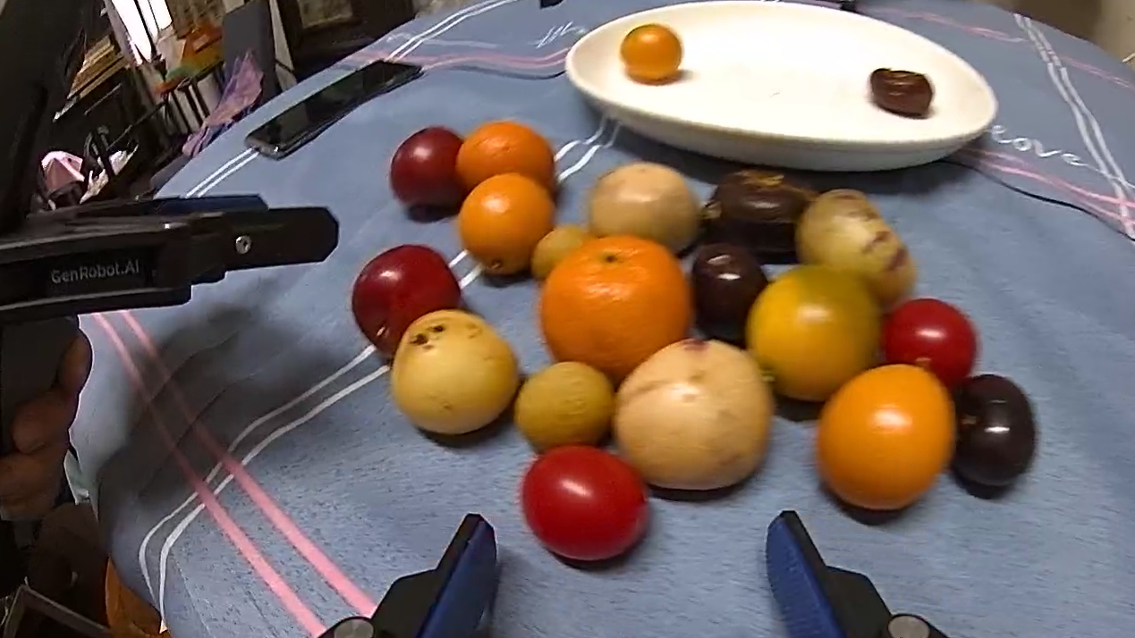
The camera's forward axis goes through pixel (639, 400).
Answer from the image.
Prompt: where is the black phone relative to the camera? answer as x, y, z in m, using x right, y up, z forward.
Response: (-0.250, 0.231, 0.366)

